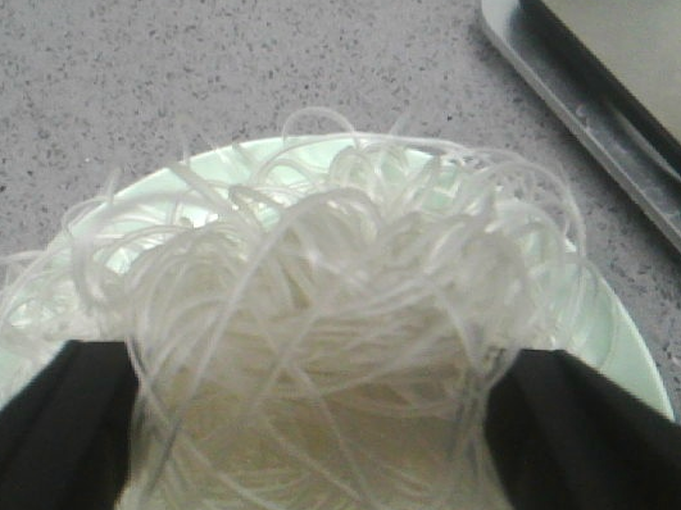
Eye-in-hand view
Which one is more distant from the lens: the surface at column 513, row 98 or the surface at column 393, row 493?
The surface at column 513, row 98 is the more distant one.
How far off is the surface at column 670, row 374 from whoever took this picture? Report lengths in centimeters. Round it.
About 18 cm.
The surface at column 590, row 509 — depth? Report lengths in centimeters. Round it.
7 cm from the camera.
